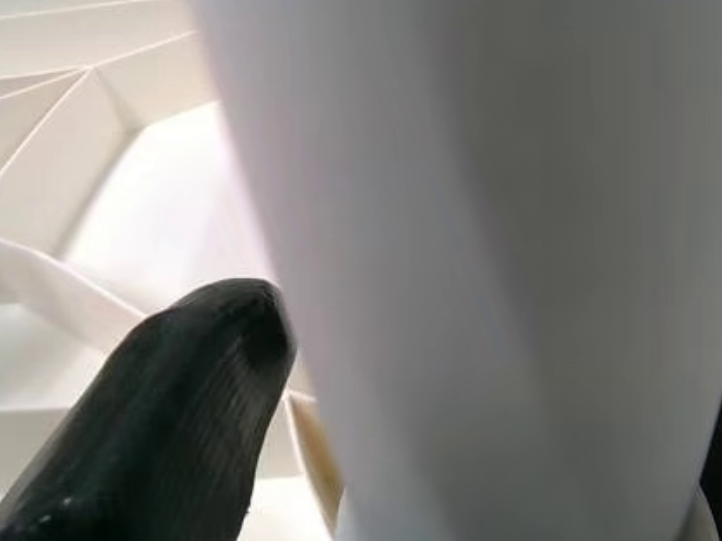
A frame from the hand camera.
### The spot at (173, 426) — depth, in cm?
6.7 cm

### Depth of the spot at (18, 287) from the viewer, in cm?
23.8 cm

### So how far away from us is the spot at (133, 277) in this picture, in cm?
23.3 cm

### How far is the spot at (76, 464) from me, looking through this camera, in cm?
6.2 cm

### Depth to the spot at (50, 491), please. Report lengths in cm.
6.0 cm

